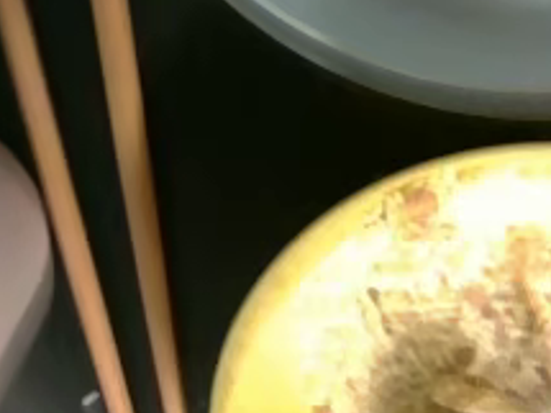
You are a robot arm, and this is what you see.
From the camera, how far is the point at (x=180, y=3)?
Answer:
Seen from the camera, the point at (x=180, y=3) lies at a depth of 189 mm.
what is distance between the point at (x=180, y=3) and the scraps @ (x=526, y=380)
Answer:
The scraps @ (x=526, y=380) lies at a distance from the point at (x=180, y=3) of about 112 mm.
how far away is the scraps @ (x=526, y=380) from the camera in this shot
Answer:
The scraps @ (x=526, y=380) sits 180 mm from the camera.
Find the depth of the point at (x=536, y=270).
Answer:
In this image, the depth of the point at (x=536, y=270) is roughly 178 mm.
